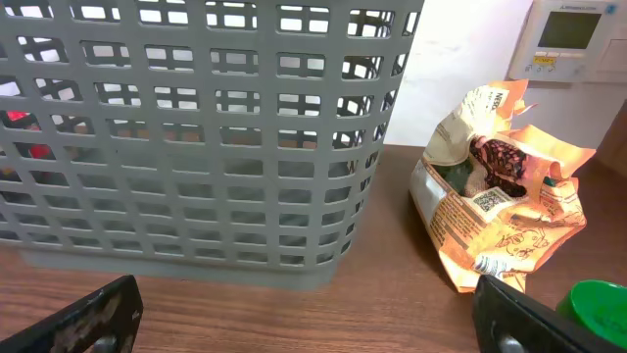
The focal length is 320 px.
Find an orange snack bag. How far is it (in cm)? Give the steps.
Location: (493, 189)
Opposite edges: (435, 132), (557, 246)
Span in pixels = sqrt((557 - 435)^2 + (246 - 132)^2) = 167 px
Real span: about 16.5 cm
Distance from the camera = focal length * real span / span in pixels = 320 * 16.5 / 167 = 31.6 cm
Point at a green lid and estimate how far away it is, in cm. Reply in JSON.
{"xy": [593, 305], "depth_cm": 20.7}
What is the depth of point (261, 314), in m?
0.28
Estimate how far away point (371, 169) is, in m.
0.24
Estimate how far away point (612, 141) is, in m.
0.59
